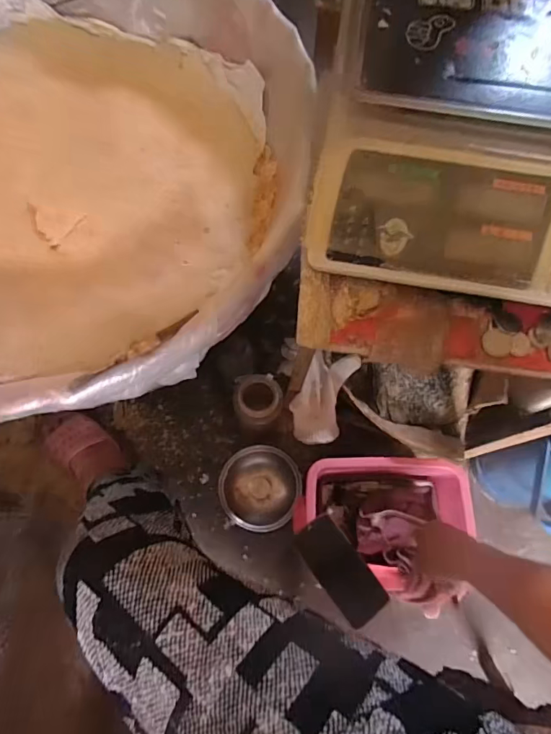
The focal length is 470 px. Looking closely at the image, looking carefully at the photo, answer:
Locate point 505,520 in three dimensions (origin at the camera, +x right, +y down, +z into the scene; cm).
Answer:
(43.7, 29.1, 88.8)

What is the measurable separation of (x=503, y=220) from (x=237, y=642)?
401 mm

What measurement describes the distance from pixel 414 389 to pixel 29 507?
2.381 feet

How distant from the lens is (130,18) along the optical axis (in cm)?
82.1

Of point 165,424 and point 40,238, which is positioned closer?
point 40,238

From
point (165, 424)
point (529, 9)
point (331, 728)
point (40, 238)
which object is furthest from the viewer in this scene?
point (165, 424)

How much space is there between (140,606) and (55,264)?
49.6 centimetres

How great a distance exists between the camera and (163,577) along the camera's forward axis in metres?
0.412

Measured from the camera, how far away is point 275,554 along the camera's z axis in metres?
0.868

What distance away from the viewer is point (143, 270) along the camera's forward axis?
688mm

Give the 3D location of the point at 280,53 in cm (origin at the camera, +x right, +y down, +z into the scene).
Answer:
(0.7, -46.7, 69.6)

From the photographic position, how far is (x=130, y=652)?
38.2cm

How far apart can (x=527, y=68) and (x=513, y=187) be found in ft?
0.300

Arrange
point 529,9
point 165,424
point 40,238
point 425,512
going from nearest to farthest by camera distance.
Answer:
point 529,9 → point 40,238 → point 425,512 → point 165,424

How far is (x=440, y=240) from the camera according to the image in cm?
37.6

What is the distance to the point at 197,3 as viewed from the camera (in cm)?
75.4

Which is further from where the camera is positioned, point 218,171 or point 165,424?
point 165,424

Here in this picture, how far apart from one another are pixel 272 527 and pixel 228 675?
0.481 m

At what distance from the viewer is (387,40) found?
0.365 m

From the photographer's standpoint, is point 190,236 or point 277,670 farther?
point 190,236

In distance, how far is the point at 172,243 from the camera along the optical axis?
2.299ft

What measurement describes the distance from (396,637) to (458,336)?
0.685m

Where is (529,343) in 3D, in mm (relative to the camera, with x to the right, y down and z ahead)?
(216, -20, 396)
